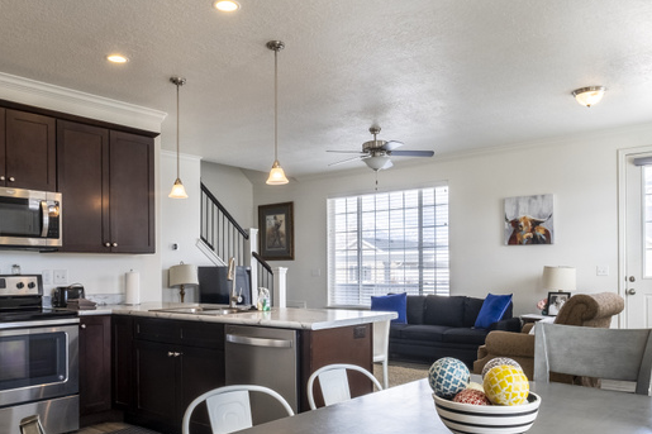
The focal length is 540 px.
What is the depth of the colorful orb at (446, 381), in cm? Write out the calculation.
Opposite edges: (449, 356), (449, 400)
Real span ~ 10.9 cm
Apparent span = 400 - 356 = 44 px
Depth = focal length * real span / apparent span = 540 * 10.9 / 44 = 133.8 cm
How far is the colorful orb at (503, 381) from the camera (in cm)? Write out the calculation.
Opposite edges: (482, 384), (529, 384)
Real span ~ 11.3 cm
Apparent span = 529 - 482 = 47 px
Depth = focal length * real span / apparent span = 540 * 11.3 / 47 = 129.8 cm
